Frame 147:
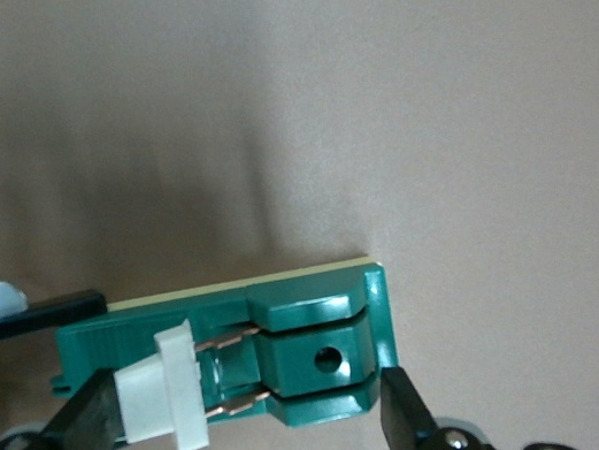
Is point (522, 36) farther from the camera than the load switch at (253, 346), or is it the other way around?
Point (522, 36)
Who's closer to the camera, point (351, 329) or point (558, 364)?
Point (351, 329)
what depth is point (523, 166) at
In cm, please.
~19.4 cm
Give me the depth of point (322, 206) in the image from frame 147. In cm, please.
~18.5 cm
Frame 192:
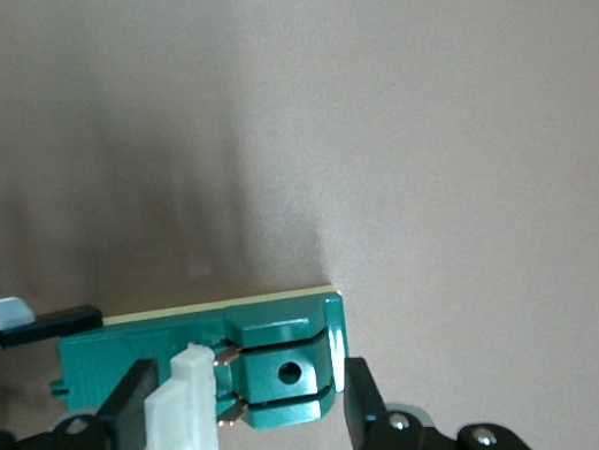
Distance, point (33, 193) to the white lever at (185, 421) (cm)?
~12.7 cm
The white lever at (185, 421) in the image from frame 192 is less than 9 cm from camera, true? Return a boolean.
False
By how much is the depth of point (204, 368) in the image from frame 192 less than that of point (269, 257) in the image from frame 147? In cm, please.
4.1 cm
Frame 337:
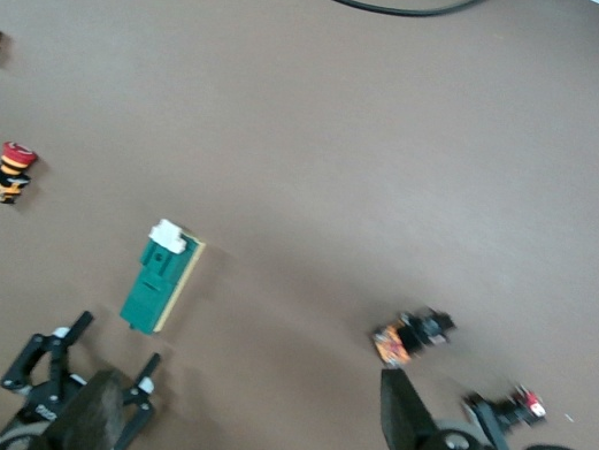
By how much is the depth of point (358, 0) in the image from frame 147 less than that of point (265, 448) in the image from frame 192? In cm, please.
3.8 cm
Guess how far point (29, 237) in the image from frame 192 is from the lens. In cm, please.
~19.4 cm
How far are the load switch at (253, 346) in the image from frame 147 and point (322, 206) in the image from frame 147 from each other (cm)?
~6.4 cm
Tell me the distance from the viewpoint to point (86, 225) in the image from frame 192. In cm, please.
~19.8 cm
